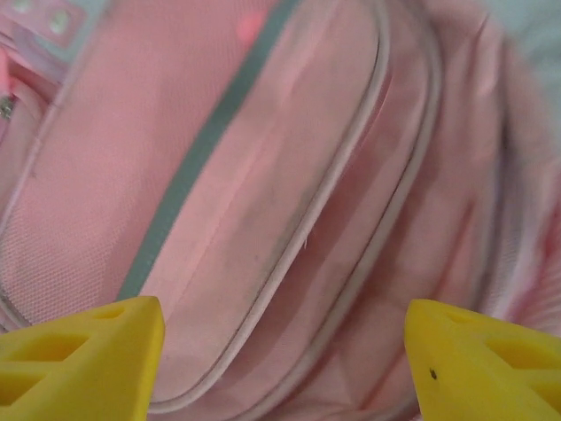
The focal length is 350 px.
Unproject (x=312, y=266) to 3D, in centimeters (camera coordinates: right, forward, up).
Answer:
(1.3, 14.3, -2.3)

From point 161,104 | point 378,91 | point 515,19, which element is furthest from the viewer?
point 515,19

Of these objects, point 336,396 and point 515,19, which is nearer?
point 336,396

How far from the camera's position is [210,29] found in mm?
162

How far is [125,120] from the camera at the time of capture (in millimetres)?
169

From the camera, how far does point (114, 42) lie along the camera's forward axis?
17.6cm

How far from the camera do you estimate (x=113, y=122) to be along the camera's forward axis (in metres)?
0.170

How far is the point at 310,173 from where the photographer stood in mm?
140

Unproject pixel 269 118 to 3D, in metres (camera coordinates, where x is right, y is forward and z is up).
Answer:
(-0.004, 0.143, 0.038)

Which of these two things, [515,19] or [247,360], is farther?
[515,19]

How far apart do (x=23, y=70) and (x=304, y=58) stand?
0.585 ft

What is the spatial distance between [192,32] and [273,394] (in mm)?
169

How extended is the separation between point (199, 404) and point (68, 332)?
0.097 metres

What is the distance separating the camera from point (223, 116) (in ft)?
0.485

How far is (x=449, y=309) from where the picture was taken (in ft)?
0.273

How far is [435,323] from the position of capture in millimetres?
78

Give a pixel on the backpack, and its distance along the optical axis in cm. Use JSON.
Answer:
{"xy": [265, 202], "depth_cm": 14.4}

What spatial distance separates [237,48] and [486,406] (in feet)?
0.507
